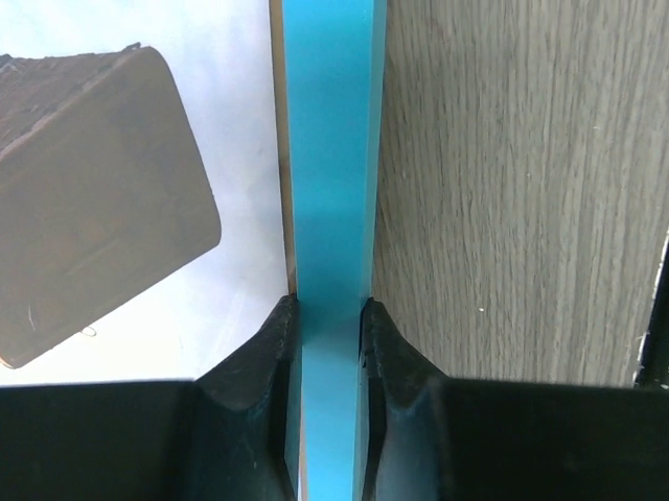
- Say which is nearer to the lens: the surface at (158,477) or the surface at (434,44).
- the surface at (158,477)
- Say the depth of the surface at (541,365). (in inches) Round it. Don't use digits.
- seven inches
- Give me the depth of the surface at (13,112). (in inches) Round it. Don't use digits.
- six inches
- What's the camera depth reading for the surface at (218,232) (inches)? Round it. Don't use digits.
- seven inches
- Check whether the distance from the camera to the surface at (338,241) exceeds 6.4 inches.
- no
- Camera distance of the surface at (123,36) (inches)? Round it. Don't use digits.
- five inches
